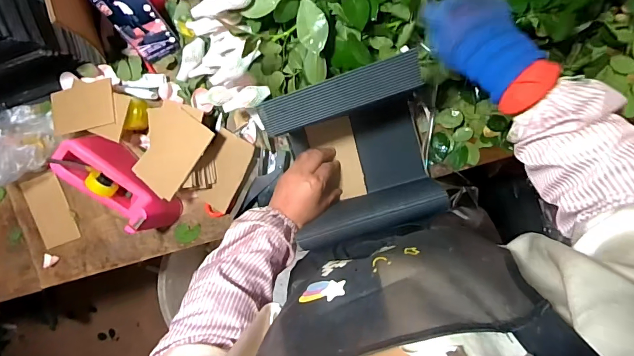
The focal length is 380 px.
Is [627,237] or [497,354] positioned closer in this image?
[497,354]

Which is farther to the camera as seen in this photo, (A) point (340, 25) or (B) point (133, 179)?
(B) point (133, 179)

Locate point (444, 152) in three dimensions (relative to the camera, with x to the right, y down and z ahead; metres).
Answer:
(0.221, -0.045, 0.662)

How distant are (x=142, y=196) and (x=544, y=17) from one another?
0.69 m

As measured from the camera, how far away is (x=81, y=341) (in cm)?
203.8

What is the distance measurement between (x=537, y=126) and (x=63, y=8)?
629 mm

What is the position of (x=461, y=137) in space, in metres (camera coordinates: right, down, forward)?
(0.248, -0.070, 0.657)

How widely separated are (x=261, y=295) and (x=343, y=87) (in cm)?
29.6

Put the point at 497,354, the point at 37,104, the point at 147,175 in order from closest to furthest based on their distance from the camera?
the point at 497,354 < the point at 147,175 < the point at 37,104

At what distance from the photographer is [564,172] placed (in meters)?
0.39

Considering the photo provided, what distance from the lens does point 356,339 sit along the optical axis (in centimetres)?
29.0

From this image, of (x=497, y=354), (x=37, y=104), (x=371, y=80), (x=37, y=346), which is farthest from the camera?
(x=37, y=346)

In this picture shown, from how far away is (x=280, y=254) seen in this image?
1.824ft

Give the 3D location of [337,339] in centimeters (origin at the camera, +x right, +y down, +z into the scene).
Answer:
(1.6, 12.6, 29.9)

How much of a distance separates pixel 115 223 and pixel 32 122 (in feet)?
0.76

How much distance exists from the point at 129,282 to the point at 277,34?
158.0 cm

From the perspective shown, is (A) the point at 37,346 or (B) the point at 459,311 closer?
(B) the point at 459,311

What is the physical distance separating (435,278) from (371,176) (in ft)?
1.20

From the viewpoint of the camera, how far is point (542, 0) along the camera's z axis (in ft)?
1.69

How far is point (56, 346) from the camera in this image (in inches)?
76.47

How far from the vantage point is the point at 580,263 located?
276mm

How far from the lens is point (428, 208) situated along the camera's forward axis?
20.26 inches

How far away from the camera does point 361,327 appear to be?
0.983 feet
